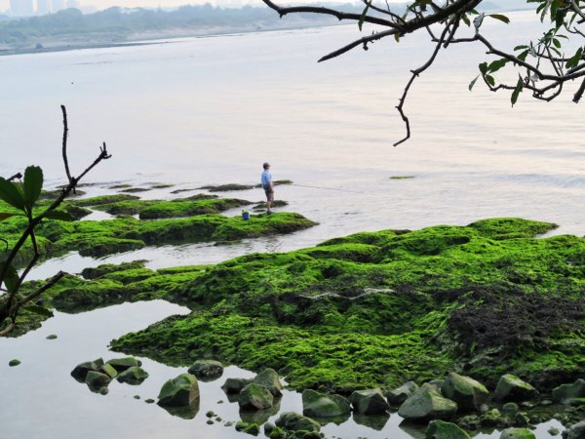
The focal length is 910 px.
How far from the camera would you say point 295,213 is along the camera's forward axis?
30859 millimetres

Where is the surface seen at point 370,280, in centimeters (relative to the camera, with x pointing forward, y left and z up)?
(1761, -152, -118)

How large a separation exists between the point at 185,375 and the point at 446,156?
35.5 meters

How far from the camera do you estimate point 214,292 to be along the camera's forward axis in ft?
62.5

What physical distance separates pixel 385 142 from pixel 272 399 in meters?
42.4

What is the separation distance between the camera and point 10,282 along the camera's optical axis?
332cm

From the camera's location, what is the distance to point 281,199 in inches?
1426

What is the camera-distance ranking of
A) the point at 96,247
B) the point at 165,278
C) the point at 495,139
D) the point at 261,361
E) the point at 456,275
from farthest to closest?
the point at 495,139
the point at 96,247
the point at 165,278
the point at 456,275
the point at 261,361

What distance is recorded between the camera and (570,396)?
39.2 ft

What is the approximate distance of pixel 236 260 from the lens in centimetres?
2116

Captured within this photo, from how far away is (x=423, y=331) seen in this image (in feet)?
48.8

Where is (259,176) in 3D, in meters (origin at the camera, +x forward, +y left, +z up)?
(43.81, 1.57, 2.08)

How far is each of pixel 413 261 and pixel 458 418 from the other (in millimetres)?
7578

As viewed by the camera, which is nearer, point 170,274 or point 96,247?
point 170,274

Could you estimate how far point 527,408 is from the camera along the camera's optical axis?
11.8 metres

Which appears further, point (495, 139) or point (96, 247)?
point (495, 139)

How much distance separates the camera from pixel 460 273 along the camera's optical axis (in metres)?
17.6

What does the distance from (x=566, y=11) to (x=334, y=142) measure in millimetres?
49885

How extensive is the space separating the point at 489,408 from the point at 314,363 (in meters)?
3.18

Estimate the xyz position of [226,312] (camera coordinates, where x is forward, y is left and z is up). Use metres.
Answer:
(17.27, 1.25, -1.76)

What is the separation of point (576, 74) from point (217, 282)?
14750 mm

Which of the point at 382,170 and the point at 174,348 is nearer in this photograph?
the point at 174,348

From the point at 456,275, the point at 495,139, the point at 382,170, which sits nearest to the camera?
the point at 456,275
